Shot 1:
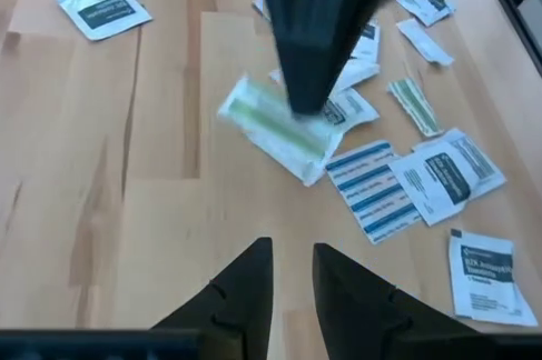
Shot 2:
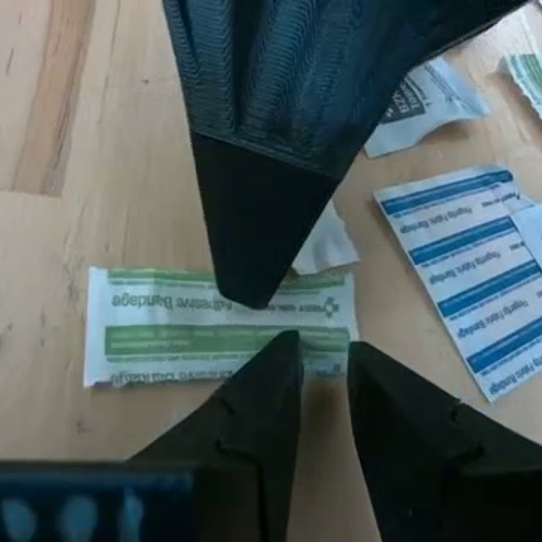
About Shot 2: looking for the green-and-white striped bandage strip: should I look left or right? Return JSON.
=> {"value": "left"}
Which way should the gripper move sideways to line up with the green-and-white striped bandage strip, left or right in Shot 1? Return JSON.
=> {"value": "right"}
